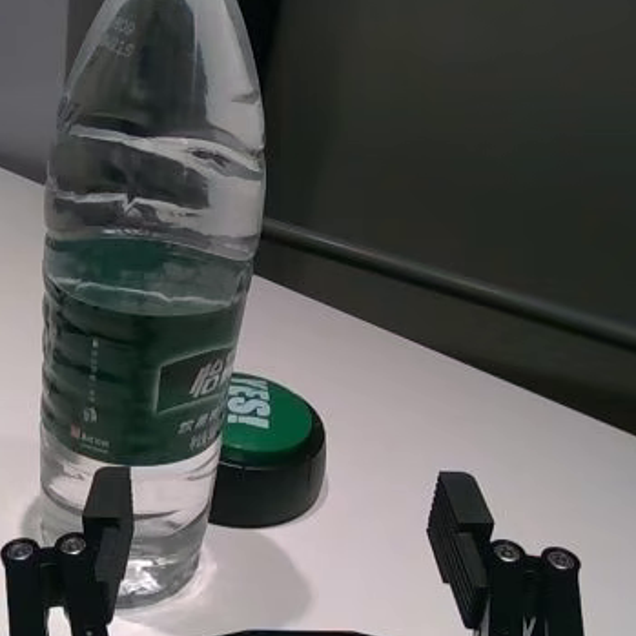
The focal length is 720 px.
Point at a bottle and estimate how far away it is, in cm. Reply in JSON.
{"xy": [155, 161], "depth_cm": 16.1}
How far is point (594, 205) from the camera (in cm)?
79.8
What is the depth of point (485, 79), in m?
0.796
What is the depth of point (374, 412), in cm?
38.3
